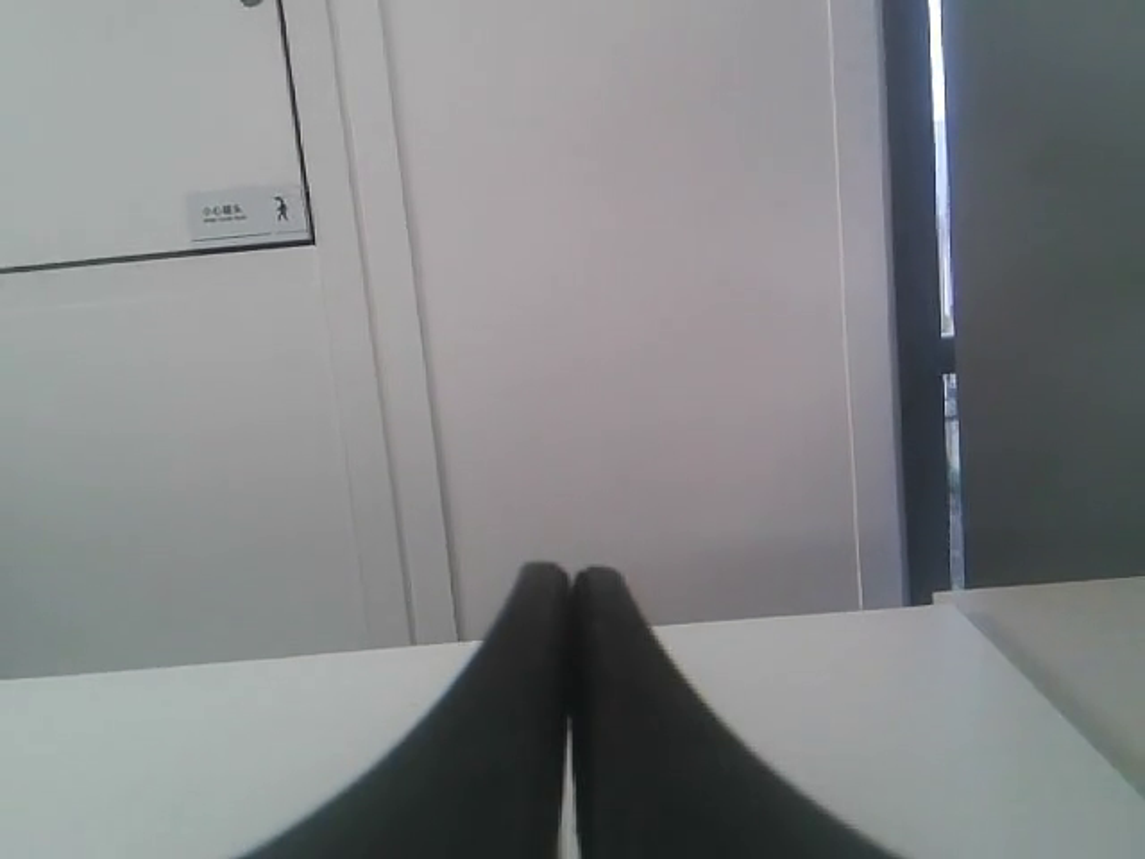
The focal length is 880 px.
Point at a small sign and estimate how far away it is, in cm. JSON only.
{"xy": [240, 215], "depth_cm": 106.9}
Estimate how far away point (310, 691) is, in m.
0.70
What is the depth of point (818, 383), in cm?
103.4
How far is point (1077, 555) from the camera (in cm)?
88.4
